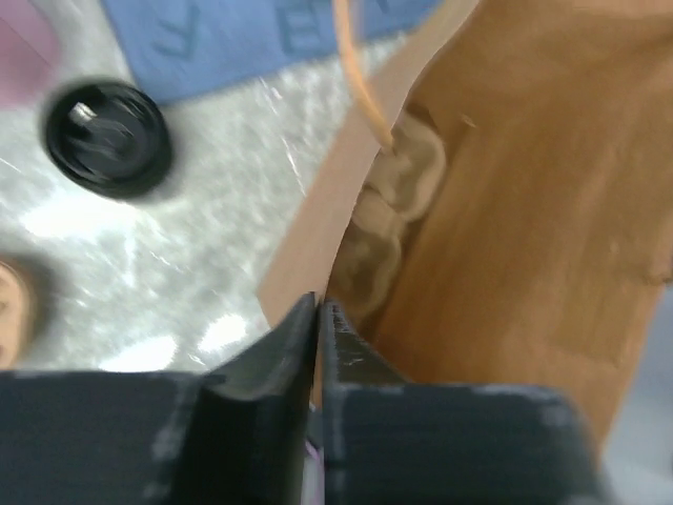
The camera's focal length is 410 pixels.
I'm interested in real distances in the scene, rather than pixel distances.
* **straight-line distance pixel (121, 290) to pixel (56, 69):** 21.5 centimetres
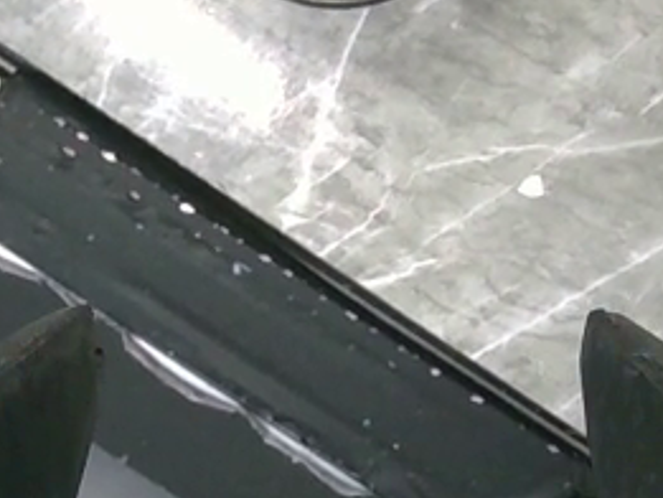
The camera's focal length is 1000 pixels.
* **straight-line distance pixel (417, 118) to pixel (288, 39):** 5.9 centimetres
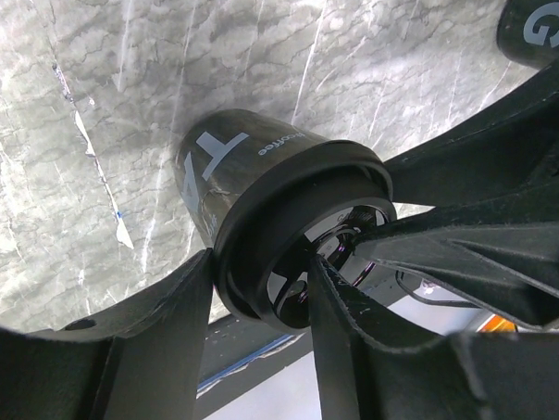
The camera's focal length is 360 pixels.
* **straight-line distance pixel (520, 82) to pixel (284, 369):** 38.6 centimetres
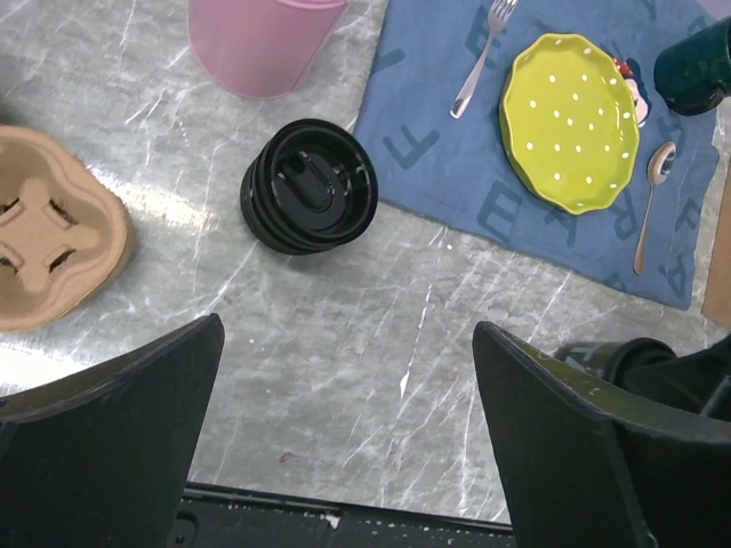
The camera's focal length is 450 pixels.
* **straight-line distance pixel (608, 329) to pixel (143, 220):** 50.7 centimetres
